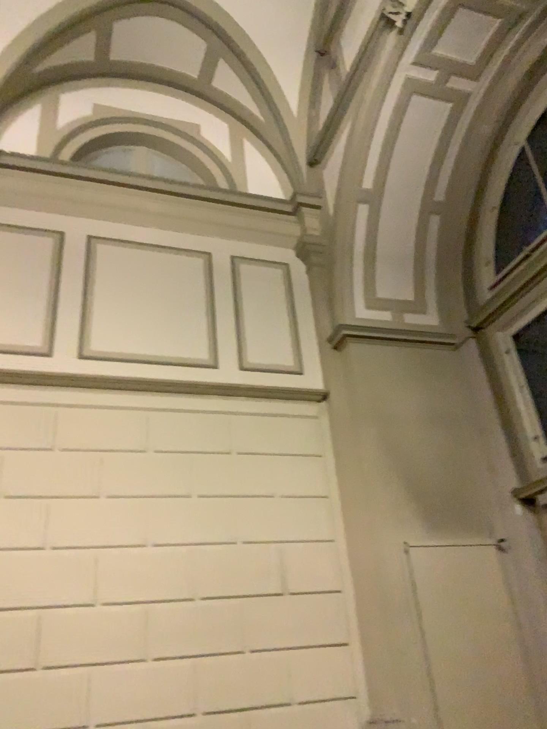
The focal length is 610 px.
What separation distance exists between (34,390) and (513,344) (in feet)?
12.4

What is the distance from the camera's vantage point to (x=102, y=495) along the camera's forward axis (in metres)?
4.28

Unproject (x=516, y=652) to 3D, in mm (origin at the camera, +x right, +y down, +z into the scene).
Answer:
(1698, 2059, 4250)

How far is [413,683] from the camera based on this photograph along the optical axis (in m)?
4.08

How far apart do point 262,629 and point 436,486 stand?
1.71 metres

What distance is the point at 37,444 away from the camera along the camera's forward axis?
4.32 m

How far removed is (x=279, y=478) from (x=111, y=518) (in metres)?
1.30

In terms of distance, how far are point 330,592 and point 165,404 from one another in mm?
1879

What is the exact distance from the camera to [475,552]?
448cm

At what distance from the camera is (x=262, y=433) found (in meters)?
4.93

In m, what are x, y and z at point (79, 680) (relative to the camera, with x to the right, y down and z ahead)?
(-1.17, 1.96, 3.69)

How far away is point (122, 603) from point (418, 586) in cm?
203

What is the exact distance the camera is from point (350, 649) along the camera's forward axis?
427 cm

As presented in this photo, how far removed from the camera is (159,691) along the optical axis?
3.79 meters

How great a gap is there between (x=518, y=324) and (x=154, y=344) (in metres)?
2.96

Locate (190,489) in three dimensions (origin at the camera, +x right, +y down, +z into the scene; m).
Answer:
(-0.60, 0.98, 4.51)

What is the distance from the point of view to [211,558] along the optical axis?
14.1 ft

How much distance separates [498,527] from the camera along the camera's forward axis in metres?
4.70
